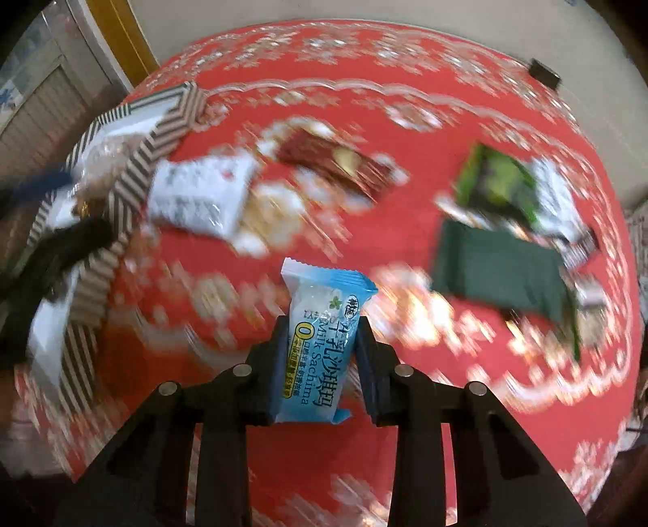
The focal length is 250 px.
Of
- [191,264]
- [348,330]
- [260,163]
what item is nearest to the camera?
[348,330]

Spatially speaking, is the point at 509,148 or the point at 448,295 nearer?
the point at 448,295

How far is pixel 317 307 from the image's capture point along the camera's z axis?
4.25 inches

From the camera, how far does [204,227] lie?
150mm

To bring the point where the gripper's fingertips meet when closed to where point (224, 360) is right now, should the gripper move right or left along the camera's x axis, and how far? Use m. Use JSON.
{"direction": "left", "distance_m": 0.056}

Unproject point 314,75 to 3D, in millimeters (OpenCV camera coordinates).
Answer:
(-7, -209, 217)

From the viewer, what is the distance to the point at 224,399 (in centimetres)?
6.1

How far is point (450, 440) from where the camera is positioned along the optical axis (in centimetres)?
9.9

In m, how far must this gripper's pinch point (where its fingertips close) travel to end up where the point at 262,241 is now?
0.067

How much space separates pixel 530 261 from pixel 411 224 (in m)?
0.082

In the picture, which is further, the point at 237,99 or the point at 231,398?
the point at 237,99

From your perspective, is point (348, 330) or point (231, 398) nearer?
point (231, 398)

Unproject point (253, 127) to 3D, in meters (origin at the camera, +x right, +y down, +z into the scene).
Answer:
(-0.060, -0.121, 0.190)

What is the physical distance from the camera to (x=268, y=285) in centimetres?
14.1

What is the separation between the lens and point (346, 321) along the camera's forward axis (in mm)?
107

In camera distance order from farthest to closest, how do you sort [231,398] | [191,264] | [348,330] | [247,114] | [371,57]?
[371,57], [247,114], [191,264], [348,330], [231,398]

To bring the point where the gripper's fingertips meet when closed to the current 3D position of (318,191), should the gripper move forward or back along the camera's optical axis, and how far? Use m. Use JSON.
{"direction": "forward", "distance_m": 0.031}

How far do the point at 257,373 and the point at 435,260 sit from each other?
0.374 ft

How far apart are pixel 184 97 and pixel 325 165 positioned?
16.6cm

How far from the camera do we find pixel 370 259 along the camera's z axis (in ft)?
0.464

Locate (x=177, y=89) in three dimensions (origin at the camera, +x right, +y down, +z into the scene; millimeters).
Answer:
(-155, -190, 187)

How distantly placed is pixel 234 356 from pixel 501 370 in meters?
0.158

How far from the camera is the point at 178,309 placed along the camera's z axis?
0.140 metres

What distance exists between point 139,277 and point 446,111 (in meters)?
0.302

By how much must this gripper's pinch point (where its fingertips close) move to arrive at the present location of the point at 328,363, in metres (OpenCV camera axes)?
(0.002, 0.005, -0.028)

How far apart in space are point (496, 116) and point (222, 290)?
0.305 m

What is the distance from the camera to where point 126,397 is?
120mm
